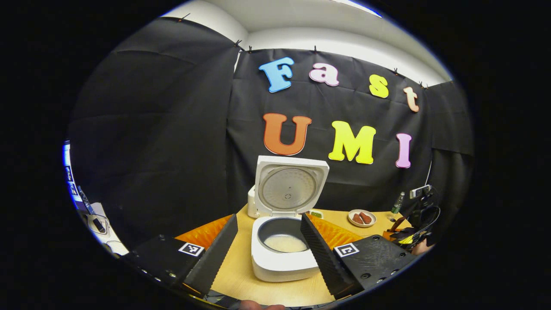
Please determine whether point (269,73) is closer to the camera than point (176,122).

No.

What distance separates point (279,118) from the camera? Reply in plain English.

The distance between the lens and point (279,118) is 85.7 centimetres.

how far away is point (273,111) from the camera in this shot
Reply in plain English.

The picture puts point (273,111) at a depth of 86.0 centimetres.

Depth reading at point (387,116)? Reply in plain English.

Measured from the camera, point (387,116) is 69.3 centimetres away.

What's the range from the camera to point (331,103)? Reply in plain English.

The distance from the camera to point (331,103) is 78.9 centimetres.

